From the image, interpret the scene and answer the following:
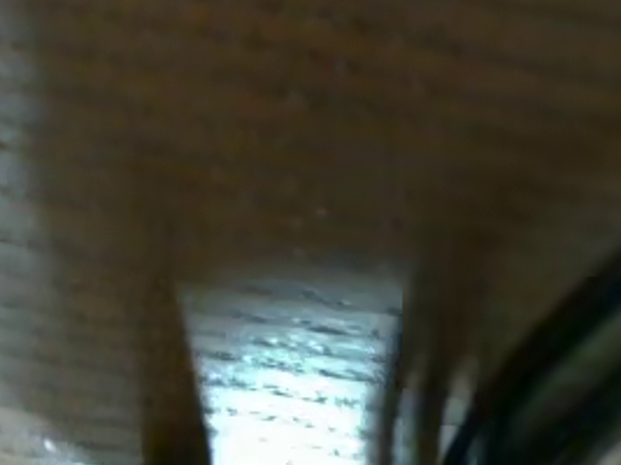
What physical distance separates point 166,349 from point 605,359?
0.051 meters

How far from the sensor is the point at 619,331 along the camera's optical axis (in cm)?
8.5

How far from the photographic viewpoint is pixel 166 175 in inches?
3.06

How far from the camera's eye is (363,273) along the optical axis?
0.083m

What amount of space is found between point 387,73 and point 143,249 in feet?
0.103

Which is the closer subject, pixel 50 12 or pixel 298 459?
pixel 50 12

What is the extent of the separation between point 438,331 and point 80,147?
4.3 cm

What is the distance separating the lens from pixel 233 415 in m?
0.090

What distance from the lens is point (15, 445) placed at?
9.2 cm

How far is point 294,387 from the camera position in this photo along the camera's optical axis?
0.290 feet

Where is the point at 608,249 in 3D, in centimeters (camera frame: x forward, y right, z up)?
(8.2, 3.3, -0.2)

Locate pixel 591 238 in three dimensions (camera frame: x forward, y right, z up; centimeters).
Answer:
(8.1, 3.1, -0.1)

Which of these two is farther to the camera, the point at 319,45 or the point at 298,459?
the point at 298,459

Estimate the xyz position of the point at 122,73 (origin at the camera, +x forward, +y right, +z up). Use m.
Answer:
(0.073, -0.018, 0.015)

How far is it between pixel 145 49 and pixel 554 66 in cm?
4.0

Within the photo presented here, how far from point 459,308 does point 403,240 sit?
0.011 m

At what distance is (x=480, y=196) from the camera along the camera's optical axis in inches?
3.11

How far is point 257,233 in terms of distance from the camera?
0.264 ft

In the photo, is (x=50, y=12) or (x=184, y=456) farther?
(x=184, y=456)

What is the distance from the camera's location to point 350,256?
3.22 inches
